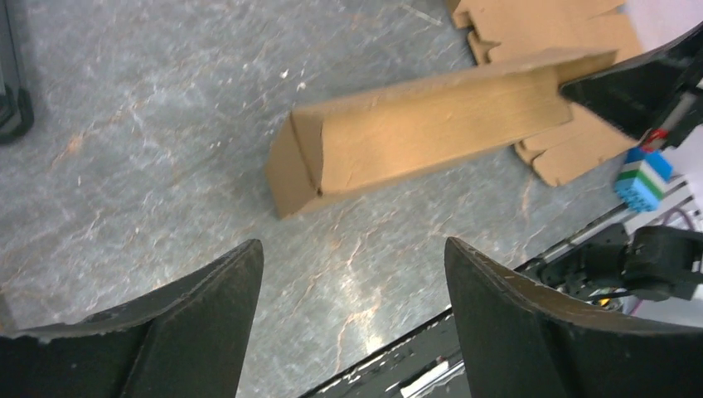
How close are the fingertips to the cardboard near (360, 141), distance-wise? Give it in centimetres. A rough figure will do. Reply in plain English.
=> Straight-line range from the fingertips to the cardboard near (360, 141): 12 cm.
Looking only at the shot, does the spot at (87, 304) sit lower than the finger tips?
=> Yes.
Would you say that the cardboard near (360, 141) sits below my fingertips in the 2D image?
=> No.
